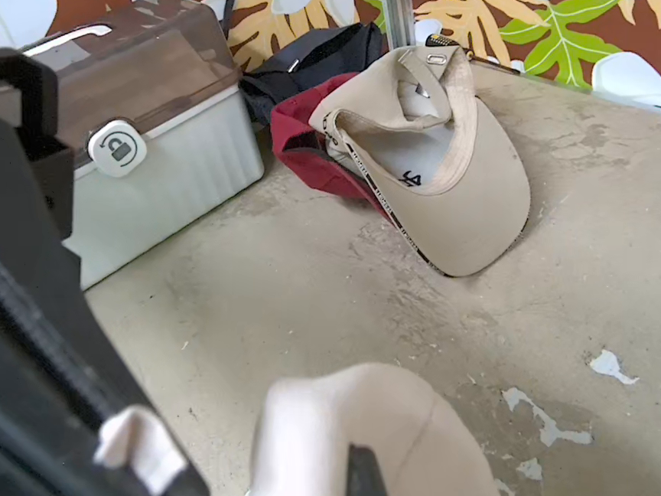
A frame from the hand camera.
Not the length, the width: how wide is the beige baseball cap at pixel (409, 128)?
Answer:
Approx. 220 millimeters.
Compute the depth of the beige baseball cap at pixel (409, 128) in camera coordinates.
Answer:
Approx. 506 millimeters.
